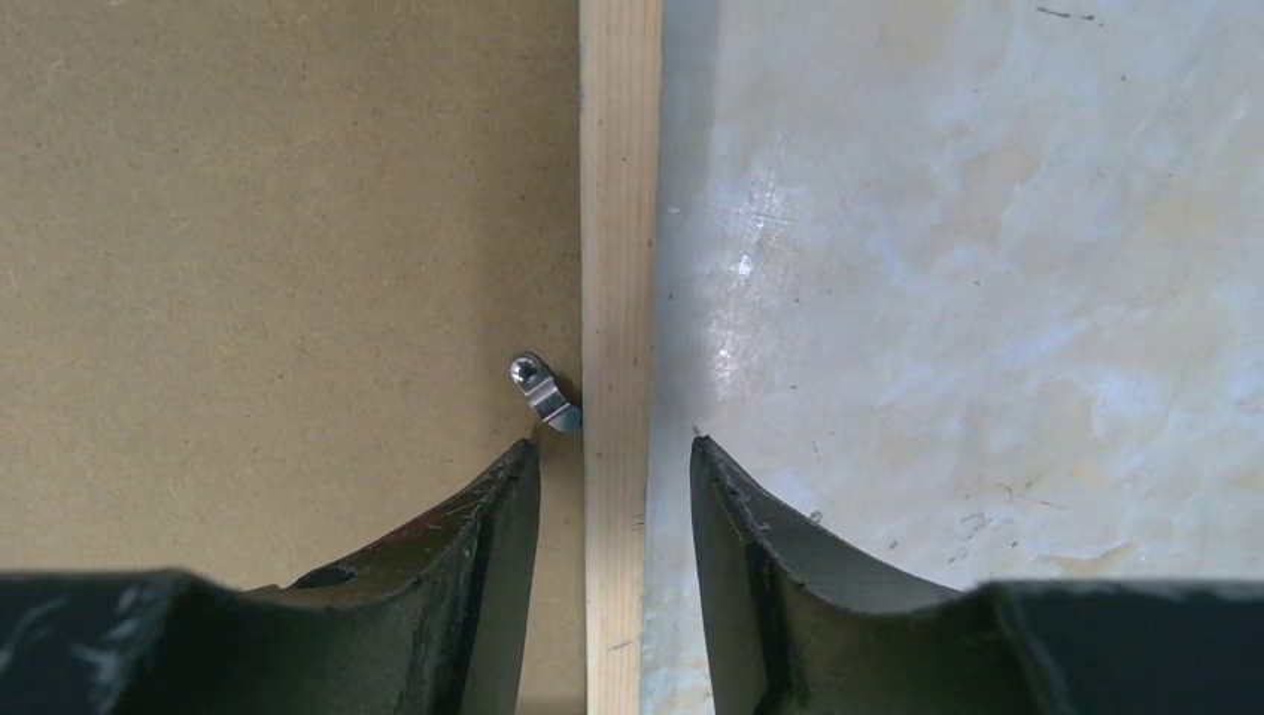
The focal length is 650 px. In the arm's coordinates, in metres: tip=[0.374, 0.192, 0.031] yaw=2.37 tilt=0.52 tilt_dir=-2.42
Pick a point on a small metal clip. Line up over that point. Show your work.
Small metal clip: pixel (559, 413)
Going straight down, the gripper lands at: (615, 450)
Gap right in the image ≈ -0.013 m
Gap up in the image ≈ 0.006 m
Image right, in the arm's axes = (cos(yaw), sin(yaw)) = (cos(2.37), sin(2.37)) = (-0.717, 0.697)
Image up, in the arm's axes = (-sin(yaw), cos(yaw)) = (-0.697, -0.717)
Move = gap right · image right + gap up · image up = -0.013 · (-0.717, 0.697) + 0.006 · (-0.697, -0.717) = (0.005, -0.013) m
New position = tip + move = (0.374, 0.192) + (0.005, -0.013) = (0.379, 0.179) m
Distance to move = √(0.005² + (-0.013)²) = 0.014 m
Already lined up (within 0.02 m)? 0.014 < 0.02, so yes
